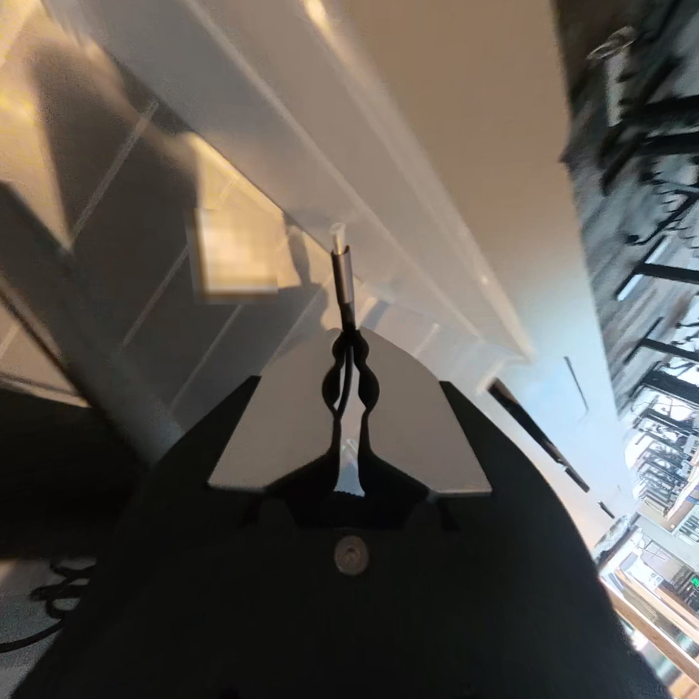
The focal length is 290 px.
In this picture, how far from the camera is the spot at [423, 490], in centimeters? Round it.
About 6cm.

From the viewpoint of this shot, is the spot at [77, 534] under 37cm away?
Yes.

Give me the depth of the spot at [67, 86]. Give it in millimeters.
About 99mm.

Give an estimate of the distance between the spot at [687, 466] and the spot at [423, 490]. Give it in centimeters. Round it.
About 618cm.

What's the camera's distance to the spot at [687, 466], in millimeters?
About 3959mm.

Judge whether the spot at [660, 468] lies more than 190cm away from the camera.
Yes.

